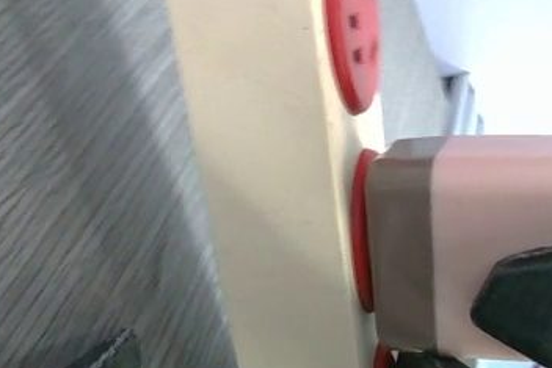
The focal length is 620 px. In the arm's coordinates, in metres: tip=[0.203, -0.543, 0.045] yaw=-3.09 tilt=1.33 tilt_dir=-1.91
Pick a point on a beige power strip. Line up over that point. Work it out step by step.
Beige power strip: at (278, 140)
Spot straight below the gripper: (271, 343)
Offset right in the picture ≈ -0.037 m
Offset up in the picture ≈ 0.032 m
Picture right, in the arm's axes = (cos(yaw), sin(yaw)) = (cos(-3.09), sin(-3.09)) = (-0.999, -0.052)
Picture up, in the arm's axes = (-sin(yaw), cos(yaw)) = (0.052, -0.999)
Move = offset right × picture right + offset up × picture up = -0.037 × (-0.999, -0.052) + 0.032 × (0.052, -0.999) = (0.039, -0.030) m
Goal = tip + move = (0.203, -0.543) + (0.039, -0.030) = (0.242, -0.573) m
Distance to move = √(0.039² + (-0.030)²) = 0.049 m
Lined up already (within 0.02 m)? 0.049 ≥ 0.02, so no
